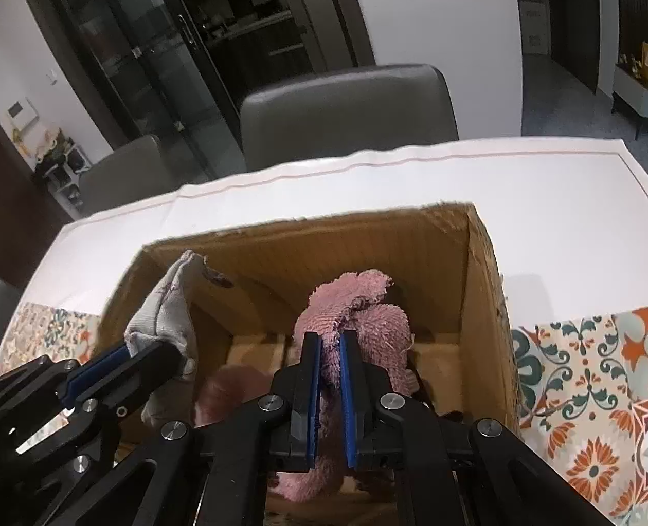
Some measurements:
> Find the depth of the table @ (555, 191). Use cm. Return JSON.
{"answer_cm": 31.0}
> Is the spot at pixel (433, 451) farther from the camera than the box @ (483, 273)? Return JSON.
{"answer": false}
> For this image, determine the depth of the spot at pixel (394, 253). Use cm. Return JSON.
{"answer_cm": 18.0}
> I'm trying to tell which is farther from the camera, the spot at pixel (509, 284) or the pink towel @ (355, 309). Return JSON.
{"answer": "spot at pixel (509, 284)"}
> I need to know: is the spot at pixel (333, 200) nearer the camera than the spot at pixel (94, 268) is? Return JSON.
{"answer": true}
> How much distance lies between the table @ (555, 191) and the box @ (483, 273), point to point, in cm? Return JSON.
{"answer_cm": 29.4}
> distance the spot at pixel (364, 258) and the pink towel @ (355, 309)
Use cm. Return JSON.
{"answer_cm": 4.8}
> From this vantage point, how far off is the spot at pixel (364, 258), in cm? Return JSON.
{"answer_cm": 18.7}
